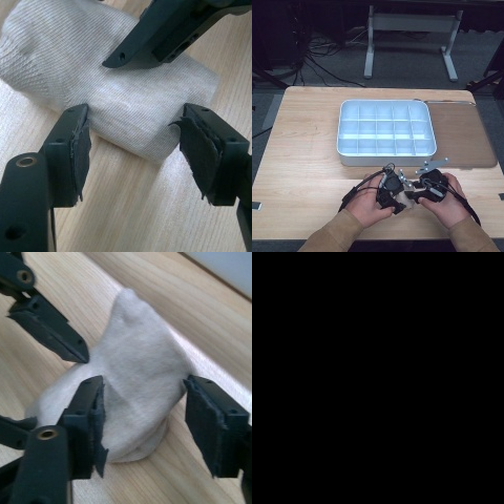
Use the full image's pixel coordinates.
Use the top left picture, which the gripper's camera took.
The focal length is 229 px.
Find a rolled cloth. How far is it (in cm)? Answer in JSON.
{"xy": [107, 88], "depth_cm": 9.7}
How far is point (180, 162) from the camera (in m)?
0.124
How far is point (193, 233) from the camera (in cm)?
12.0
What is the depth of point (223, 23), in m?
0.139
